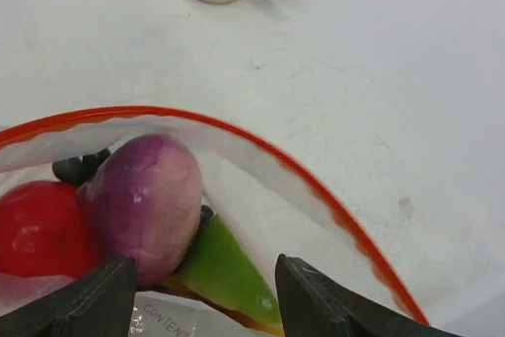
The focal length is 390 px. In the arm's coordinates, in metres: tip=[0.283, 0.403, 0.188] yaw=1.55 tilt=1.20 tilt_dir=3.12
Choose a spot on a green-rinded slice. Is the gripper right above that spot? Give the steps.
Green-rinded slice: at (215, 270)
Where the gripper would land: (197, 279)
Offset right in the picture: about 0.009 m
Offset up in the picture: about 0.003 m
Picture right, in the arm's axes = (cos(yaw), sin(yaw)) = (cos(1.55), sin(1.55)) = (0.021, 1.000)
Picture up, in the arm's axes = (-sin(yaw), cos(yaw)) = (-1.000, 0.021)
Move = offset right * picture right + offset up * picture up = 0.009 * (0.021, 1.000) + 0.003 * (-1.000, 0.021) = (-0.003, 0.009) m
Goal = tip + move = (0.283, 0.403) + (-0.003, 0.009) = (0.280, 0.412) m
Distance to move = sqrt((-0.003)^2 + 0.009^2) = 0.009 m
Lined up (within 0.02 m)? 0.009 < 0.02, so yes
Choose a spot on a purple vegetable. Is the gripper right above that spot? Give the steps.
Purple vegetable: at (141, 201)
Where the gripper would land: (197, 279)
Offset right in the picture: about -0.026 m
Offset up in the picture: about 0.029 m
Picture right, in the arm's axes = (cos(yaw), sin(yaw)) = (cos(1.55), sin(1.55)) = (0.021, 1.000)
Picture up, in the arm's axes = (-sin(yaw), cos(yaw)) = (-1.000, 0.021)
Move = offset right * picture right + offset up * picture up = -0.026 * (0.021, 1.000) + 0.029 * (-1.000, 0.021) = (-0.030, -0.025) m
Goal = tip + move = (0.283, 0.403) + (-0.030, -0.025) = (0.253, 0.378) m
Distance to move = sqrt((-0.030)^2 + (-0.025)^2) = 0.039 m
Lined up (within 0.02 m)? 0.039 >= 0.02, so no
